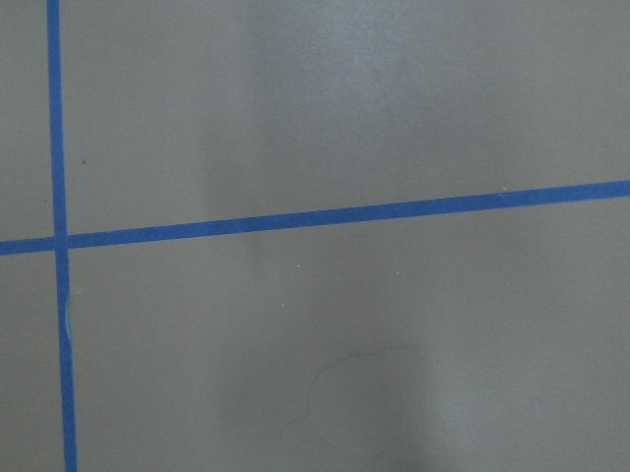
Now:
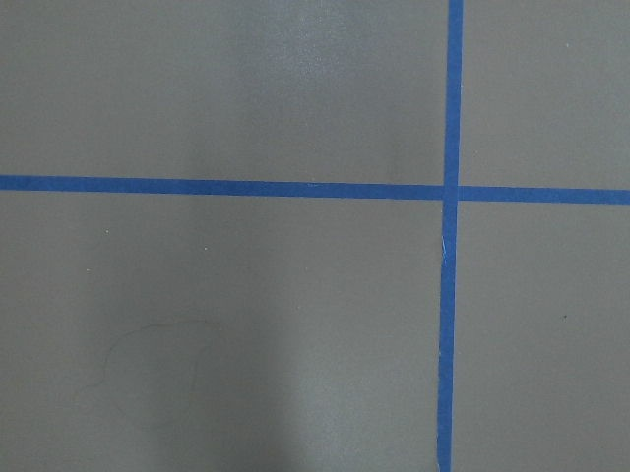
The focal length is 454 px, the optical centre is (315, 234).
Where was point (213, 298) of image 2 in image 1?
[410, 323]
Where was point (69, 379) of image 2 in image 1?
[275, 415]
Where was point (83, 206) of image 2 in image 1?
[272, 242]
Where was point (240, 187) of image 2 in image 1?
[427, 206]
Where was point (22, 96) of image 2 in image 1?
[205, 144]
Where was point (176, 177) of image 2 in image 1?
[360, 204]
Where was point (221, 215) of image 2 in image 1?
[410, 237]
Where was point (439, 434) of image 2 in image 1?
out of view
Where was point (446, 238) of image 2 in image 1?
out of view
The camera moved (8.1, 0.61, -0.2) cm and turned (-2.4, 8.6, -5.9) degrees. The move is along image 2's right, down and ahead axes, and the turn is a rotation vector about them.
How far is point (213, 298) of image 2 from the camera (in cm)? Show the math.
Match in image 1: (410, 323)
Lens distortion: small
With the camera's turn undone = (410, 323) rotated by (2.4, -8.6, 5.9) degrees = (332, 308)
Parallax in x = 332 - 213 = 119 px
Pixels from centre = 332 - 315 = 17 px
Depth = (focal length * move right - pixels from centre * move ahead) / parallax = (454 * 8.1 - 17 * (-0.2)) / 119 = (3677.4 - (-3.4)) / 119 = 3680.8 / 119 = 30.9 cm
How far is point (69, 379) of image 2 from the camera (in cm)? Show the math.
Match in image 1: (275, 415)
Lens distortion: small
With the camera's turn undone = (275, 415) rotated by (2.4, -8.6, 5.9) degrees = (188, 389)
Parallax in x = 188 - 69 = 119 px
Pixels from centre = 188 - 315 = -127 px
Depth = (focal length * move right - pixels from centre * move ahead) / parallax = (454 * 8.1 - (-127) * (-0.2)) / 119 = (3677.4 - 25.4) / 119 = 3652 / 119 = 30.7 cm
